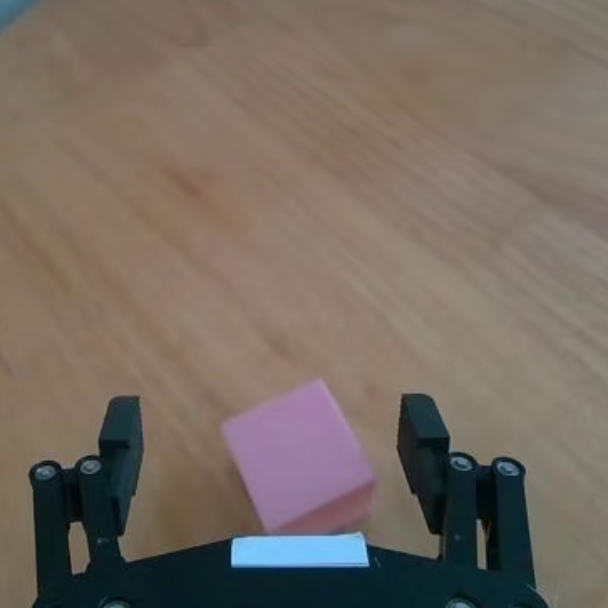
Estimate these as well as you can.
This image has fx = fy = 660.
1. The pink cube located at (x=300, y=454) is how far from the camera?
Close to 6.5 inches.
2. The pink cube located at (x=300, y=454) less wide than 2 inches? Answer yes or no.
Yes.
